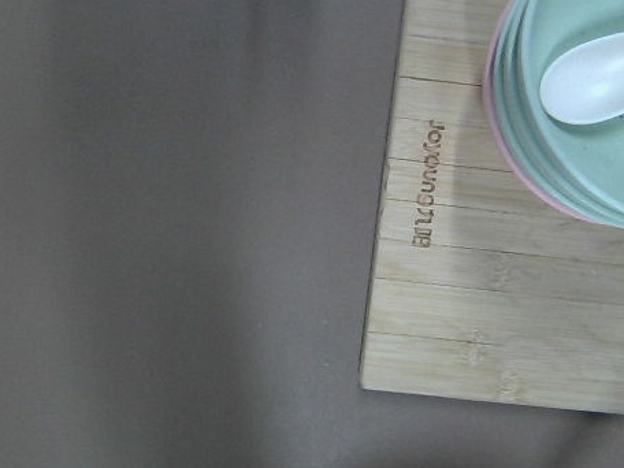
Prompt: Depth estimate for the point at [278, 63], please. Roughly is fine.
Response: approx. 36 cm

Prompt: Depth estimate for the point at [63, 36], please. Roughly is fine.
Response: approx. 35 cm

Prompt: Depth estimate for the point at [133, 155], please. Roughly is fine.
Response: approx. 36 cm

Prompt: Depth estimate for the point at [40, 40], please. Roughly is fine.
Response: approx. 35 cm

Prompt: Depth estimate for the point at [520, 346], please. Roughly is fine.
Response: approx. 36 cm

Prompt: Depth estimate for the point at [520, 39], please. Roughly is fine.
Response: approx. 24 cm

